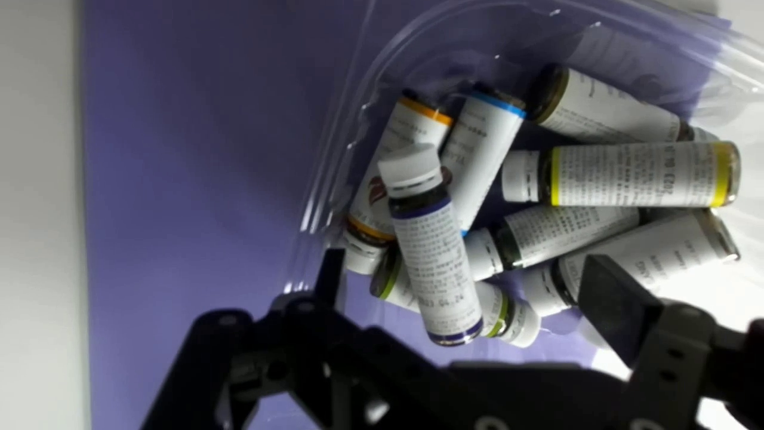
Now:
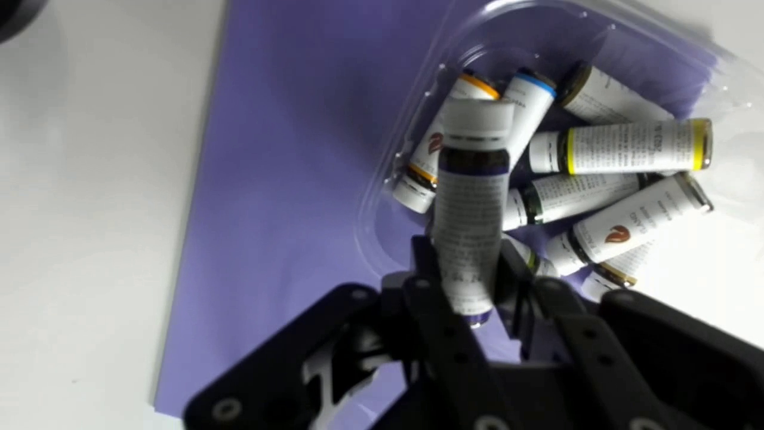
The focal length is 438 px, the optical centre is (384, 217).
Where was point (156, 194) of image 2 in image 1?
[39, 281]
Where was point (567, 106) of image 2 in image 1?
[542, 124]
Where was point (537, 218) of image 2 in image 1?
[515, 264]
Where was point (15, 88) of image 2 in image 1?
out of view
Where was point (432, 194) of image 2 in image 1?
[382, 251]
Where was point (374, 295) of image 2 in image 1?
on the gripper
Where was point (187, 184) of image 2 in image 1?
[75, 265]
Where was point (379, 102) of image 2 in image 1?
[300, 139]
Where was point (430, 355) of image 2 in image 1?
on the gripper
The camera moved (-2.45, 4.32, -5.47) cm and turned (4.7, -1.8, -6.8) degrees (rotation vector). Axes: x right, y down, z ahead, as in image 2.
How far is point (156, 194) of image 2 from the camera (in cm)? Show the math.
In image 1: (39, 281)
Lens distortion: small
With the camera's turn undone = (39, 281) rotated by (-4.7, 1.8, 6.8) degrees = (50, 276)
Disparity in x = 50 - 156 = -106 px
Pixels from centre = 50 - 384 = -334 px
Depth = (focal length * move right - pixels from centre * move ahead) / disparity = (438 * (-2.45) - (-334) * (-5.47)) / (-106) = (-1073.1 - 1826.98) / (-106) = -2900.08 / (-106) = 27.4 cm
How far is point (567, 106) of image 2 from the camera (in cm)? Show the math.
In image 1: (542, 124)
Lens distortion: small
With the camera's turn undone = (542, 124) rotated by (-4.7, 1.8, 6.8) degrees = (563, 180)
Disparity in y = 180 - 106 = 74 px
Pixels from centre = 180 - 217 = -37 px
Depth = (focal length * move down - pixels from centre * move ahead) / disparity = (438 * 4.32 - (-37) * (-5.47)) / 74 = (1892.16 - 202.39) / 74 = 1689.77 / 74 = 22.8 cm
